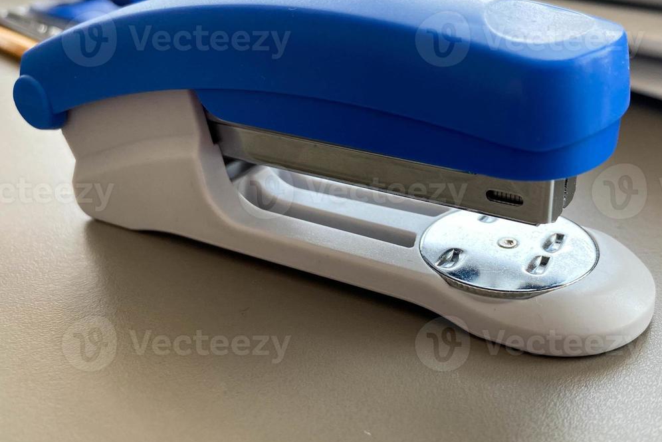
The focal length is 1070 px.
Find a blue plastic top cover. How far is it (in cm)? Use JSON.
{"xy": [361, 68], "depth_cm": 20.1}
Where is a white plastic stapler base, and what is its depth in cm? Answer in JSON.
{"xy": [345, 229], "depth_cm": 23.8}
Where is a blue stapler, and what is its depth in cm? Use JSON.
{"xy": [361, 142], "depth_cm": 20.9}
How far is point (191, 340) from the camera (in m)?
0.21
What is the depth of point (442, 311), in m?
0.21
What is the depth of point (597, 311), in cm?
20.7
